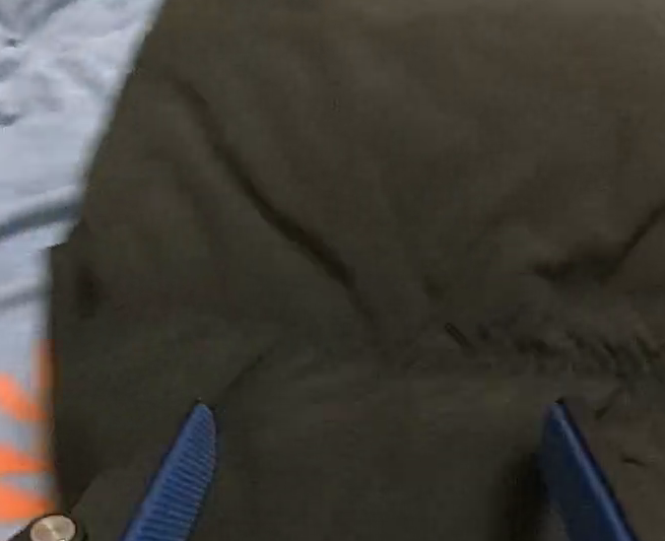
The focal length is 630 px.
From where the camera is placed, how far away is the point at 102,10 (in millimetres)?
406

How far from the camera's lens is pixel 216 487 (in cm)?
13.3

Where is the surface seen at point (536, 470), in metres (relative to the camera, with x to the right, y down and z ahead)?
(0.045, 0.045, 0.130)

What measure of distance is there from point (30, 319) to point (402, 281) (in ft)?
0.59

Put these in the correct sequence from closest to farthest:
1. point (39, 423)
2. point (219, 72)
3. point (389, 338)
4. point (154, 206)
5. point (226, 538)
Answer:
1. point (226, 538)
2. point (389, 338)
3. point (154, 206)
4. point (219, 72)
5. point (39, 423)

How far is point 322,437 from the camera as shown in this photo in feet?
0.45

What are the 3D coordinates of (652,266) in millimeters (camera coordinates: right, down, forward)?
(84, 0, 150)

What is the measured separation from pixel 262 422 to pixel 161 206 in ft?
0.23

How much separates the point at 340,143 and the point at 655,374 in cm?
10.5

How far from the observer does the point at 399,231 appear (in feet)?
0.52

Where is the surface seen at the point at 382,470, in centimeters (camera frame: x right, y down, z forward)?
(1.0, 4.4, 13.2)

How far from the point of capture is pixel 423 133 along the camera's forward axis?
16.7cm

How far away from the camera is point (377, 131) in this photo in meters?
0.17

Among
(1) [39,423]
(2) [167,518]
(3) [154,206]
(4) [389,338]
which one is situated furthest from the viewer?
(1) [39,423]

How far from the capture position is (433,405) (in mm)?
140

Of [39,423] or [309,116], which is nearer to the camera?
[309,116]

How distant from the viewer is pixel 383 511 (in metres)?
0.13

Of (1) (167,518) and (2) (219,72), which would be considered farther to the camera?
(2) (219,72)

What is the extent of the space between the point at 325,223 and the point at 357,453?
0.194 feet

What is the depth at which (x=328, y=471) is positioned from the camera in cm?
13.3

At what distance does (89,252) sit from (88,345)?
29 millimetres

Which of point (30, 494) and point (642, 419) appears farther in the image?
point (30, 494)

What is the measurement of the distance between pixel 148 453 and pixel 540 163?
4.86 inches
